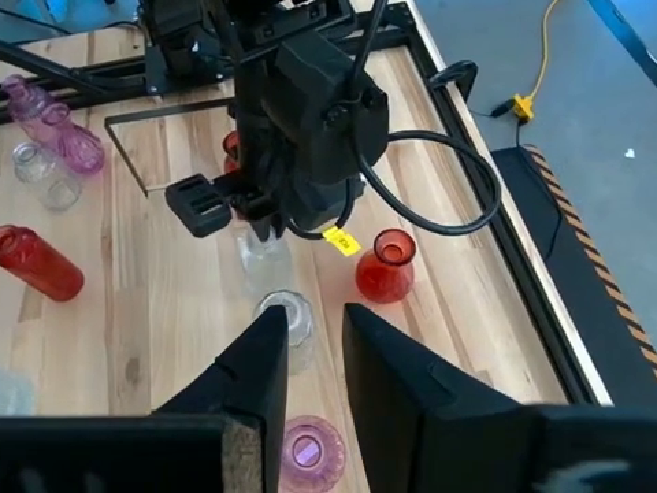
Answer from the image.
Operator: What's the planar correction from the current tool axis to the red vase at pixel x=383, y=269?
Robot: right 107 mm / down 133 mm
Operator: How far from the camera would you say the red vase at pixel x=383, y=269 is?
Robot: 472 mm
